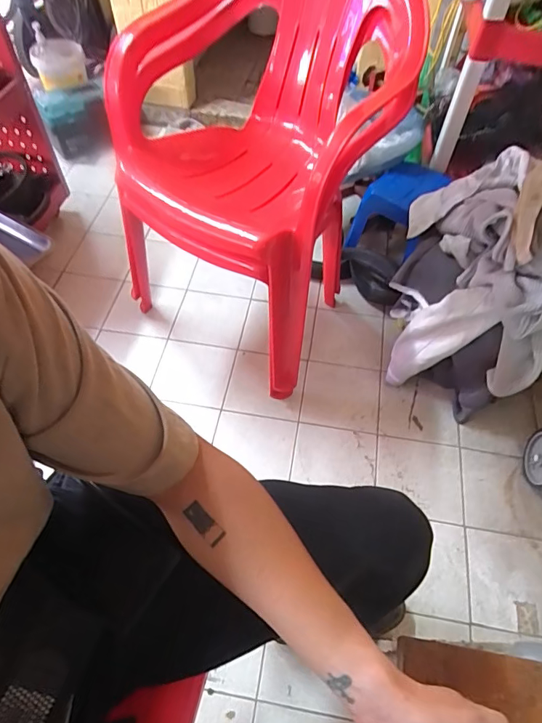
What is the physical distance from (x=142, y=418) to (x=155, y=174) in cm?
75.1

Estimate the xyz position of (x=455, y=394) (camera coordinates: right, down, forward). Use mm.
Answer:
(467, 88, 1131)

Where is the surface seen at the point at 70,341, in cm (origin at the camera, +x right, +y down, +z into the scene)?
(-13.3, -1.2, 29.3)

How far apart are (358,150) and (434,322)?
1.403 feet

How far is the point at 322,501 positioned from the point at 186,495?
0.15 metres

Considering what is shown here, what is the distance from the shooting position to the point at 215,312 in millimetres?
1281

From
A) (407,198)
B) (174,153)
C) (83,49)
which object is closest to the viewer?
(174,153)

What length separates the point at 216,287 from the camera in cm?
138.1

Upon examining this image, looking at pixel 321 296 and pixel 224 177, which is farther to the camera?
pixel 321 296

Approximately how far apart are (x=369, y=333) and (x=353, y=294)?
5.47 inches

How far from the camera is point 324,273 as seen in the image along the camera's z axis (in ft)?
4.17

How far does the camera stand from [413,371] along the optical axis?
1096mm

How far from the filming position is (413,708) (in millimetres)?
313

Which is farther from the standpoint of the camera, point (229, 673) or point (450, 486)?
point (450, 486)

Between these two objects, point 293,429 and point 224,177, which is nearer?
point 224,177

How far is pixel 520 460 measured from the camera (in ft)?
3.39

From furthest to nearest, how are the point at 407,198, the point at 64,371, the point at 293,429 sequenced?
the point at 407,198 → the point at 293,429 → the point at 64,371

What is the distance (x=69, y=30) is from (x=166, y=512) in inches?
71.79

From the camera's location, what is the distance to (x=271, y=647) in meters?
0.80

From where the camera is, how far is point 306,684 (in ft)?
2.51

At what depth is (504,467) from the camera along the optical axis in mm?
1020

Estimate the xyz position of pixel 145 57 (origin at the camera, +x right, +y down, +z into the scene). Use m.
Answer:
(-0.244, -0.582, 0.924)

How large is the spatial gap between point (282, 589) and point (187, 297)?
1.04 metres
